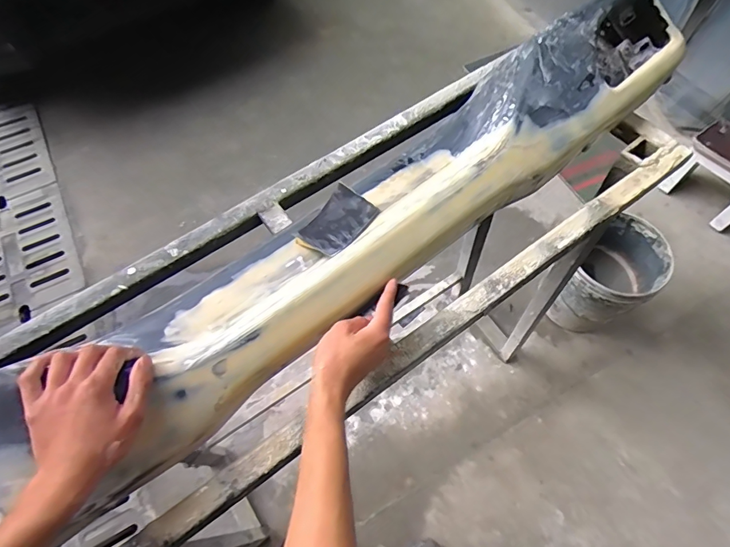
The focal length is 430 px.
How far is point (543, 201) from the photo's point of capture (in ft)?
5.565

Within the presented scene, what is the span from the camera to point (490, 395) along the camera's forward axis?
1.451 meters

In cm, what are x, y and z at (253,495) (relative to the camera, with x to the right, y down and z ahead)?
(-36.2, 72.1, 140.4)

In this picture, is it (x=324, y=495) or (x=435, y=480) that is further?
(x=435, y=480)

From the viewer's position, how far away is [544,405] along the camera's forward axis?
4.717 ft

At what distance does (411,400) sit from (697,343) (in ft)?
3.204

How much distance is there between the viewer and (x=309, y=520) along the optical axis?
1.266ft

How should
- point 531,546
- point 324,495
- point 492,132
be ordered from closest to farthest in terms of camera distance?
point 324,495 < point 492,132 < point 531,546

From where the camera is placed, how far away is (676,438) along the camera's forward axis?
1.343 metres

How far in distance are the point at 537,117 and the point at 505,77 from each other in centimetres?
10.0

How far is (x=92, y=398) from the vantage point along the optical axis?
406mm

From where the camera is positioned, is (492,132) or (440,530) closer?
(492,132)

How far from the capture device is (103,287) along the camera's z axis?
0.612m

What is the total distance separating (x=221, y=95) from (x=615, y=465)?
7.217 feet

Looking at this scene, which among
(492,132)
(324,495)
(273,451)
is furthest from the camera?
(492,132)

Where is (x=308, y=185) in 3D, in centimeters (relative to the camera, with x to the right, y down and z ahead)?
(-8.9, -14.0, 68.8)

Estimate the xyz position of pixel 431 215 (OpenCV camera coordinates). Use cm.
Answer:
(8.5, -7.3, 54.6)

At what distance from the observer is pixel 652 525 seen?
125.4 centimetres

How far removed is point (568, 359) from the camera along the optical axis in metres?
1.492

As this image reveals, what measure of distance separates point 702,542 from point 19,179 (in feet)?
9.865

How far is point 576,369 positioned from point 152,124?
2092 millimetres

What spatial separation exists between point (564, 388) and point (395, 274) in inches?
46.51
